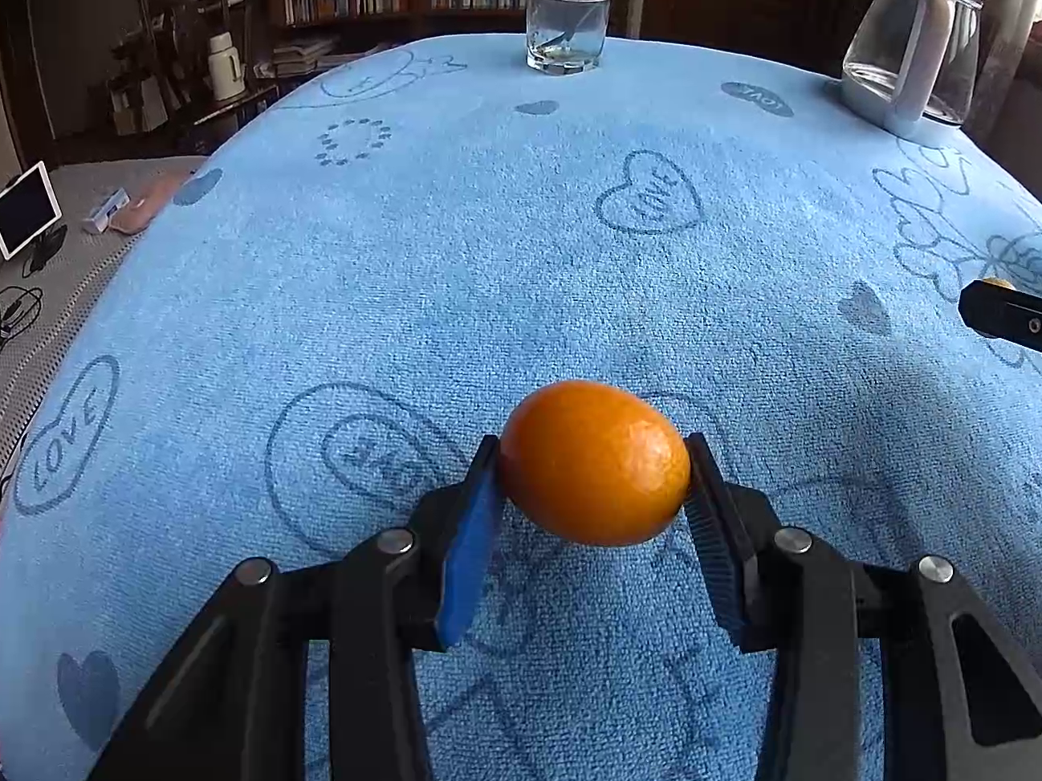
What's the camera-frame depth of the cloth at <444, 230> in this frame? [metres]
Close to 0.216 metres.
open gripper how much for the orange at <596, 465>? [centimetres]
Probably around 4.2 centimetres.
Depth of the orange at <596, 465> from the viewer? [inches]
Its depth is about 3.7 inches.
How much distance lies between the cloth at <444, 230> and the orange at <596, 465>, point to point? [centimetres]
It's about 15.5 centimetres.
